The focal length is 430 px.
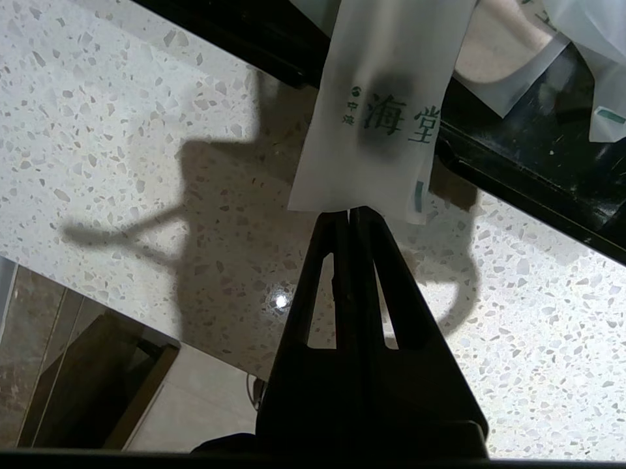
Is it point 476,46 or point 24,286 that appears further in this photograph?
point 24,286

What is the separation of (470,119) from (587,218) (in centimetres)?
5.5

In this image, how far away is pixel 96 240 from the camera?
0.187 meters

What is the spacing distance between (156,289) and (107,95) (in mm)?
85

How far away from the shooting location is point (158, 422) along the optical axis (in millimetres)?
1483

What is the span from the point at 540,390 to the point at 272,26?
194mm

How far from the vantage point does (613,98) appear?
0.375 feet

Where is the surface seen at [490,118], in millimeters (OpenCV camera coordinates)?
(60, -39, 143)

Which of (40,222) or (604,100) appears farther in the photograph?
(40,222)

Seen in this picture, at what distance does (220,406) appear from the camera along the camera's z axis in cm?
142.8

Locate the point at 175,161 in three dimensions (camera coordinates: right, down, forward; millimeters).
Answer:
(-55, -29, 170)

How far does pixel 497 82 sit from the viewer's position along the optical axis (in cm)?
13.3

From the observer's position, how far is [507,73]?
132 millimetres

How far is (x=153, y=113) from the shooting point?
0.535 ft

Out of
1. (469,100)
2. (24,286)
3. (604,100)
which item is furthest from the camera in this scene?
(24,286)

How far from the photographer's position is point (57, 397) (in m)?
0.725

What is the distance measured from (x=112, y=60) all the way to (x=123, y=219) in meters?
0.063

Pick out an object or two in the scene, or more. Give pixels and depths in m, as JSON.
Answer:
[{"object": "drawer", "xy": [555, 170], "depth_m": 0.148}, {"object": "tabletop", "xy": [59, 129], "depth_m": 0.169}]
